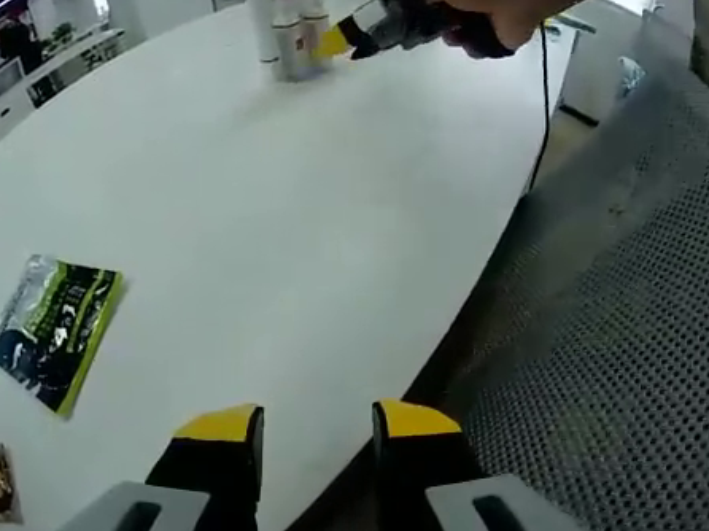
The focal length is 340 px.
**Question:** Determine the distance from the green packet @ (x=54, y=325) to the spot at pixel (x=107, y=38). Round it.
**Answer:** roughly 247 cm

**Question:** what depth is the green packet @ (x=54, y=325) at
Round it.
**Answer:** roughly 18 cm

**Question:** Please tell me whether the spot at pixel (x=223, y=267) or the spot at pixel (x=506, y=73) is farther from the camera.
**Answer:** the spot at pixel (x=506, y=73)

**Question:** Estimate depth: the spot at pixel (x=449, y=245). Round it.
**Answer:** roughly 22 cm

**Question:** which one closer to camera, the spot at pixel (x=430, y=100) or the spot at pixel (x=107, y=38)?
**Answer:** the spot at pixel (x=430, y=100)

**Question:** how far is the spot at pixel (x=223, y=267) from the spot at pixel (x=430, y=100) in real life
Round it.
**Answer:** roughly 29 cm

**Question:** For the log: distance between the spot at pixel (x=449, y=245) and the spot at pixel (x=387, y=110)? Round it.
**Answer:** roughly 19 cm

